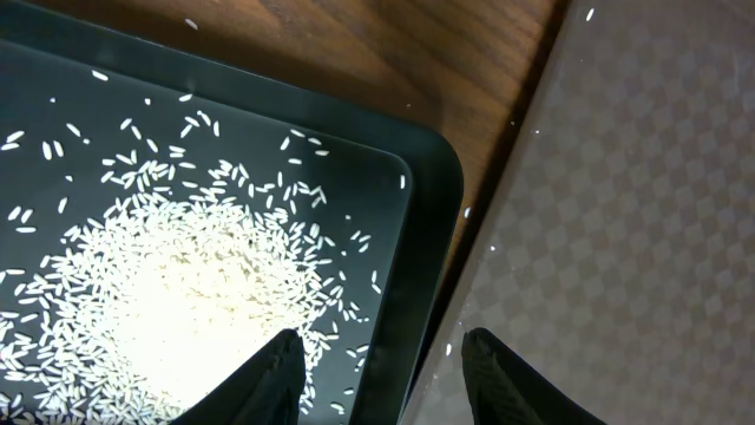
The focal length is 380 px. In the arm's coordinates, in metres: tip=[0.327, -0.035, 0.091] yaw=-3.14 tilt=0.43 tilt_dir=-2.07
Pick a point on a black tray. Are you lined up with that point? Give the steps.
Black tray: at (53, 46)
Going straight down, the gripper lands at: (336, 265)
Offset right in the picture ≈ -0.115 m
Offset up in the picture ≈ 0.094 m
Picture right, in the arm's axes = (cos(yaw), sin(yaw)) = (cos(-3.14), sin(-3.14)) = (-1.000, -0.002)
Picture up, in the arm's axes = (-sin(yaw), cos(yaw)) = (0.002, -1.000)
Move = offset right × picture right + offset up × picture up = -0.115 × (-1.000, -0.002) + 0.094 × (0.002, -1.000) = (0.115, -0.094) m
New position = tip + move = (0.327, -0.035) + (0.115, -0.094) = (0.442, -0.129) m
Distance to move = √(0.115² + (-0.094)²) = 0.149 m
Lined up (within 0.02 m)? 0.149 ≥ 0.02, so no
